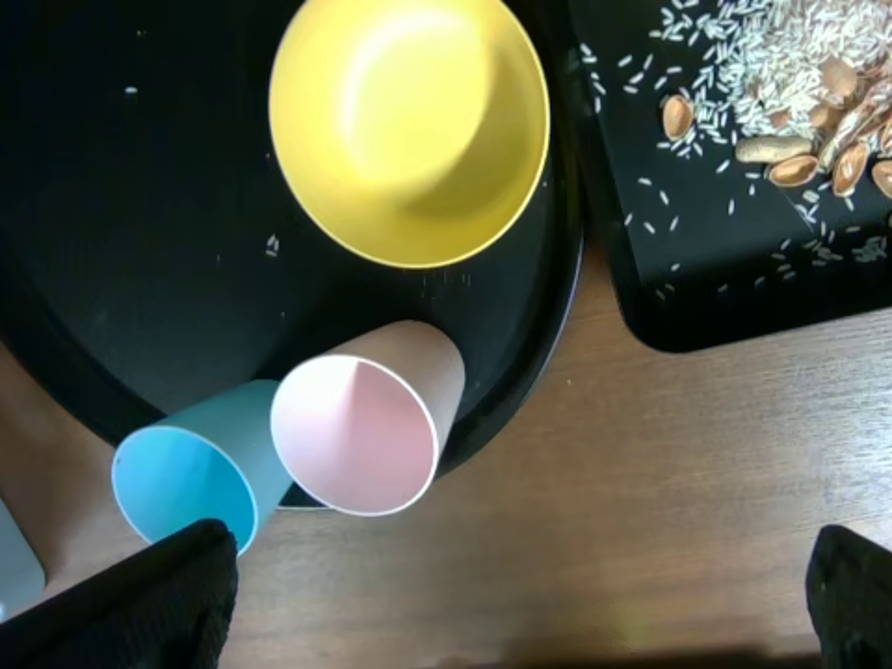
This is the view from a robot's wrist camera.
I'm trying to aim at the yellow bowl located at [406, 95] — tell me the sideways and up/down shift. Measure in cm. Reply in plain English.
Just 5.5 centimetres to the left and 5.5 centimetres up.
Looking down from my wrist, is the round tray located at [162, 285] off to my left? (yes/no)
yes
How much approach distance remains between the fingertips and the round tray located at [162, 285]? Measure in cm. Reply in plain English.
Around 25.4 centimetres forward.
How much further along its pointing direction must the tool tip go to reach the level of the yellow bowl located at [406, 95]? Measure in cm. Reply in plain English.
Roughly 23.3 centimetres ahead of the tips.
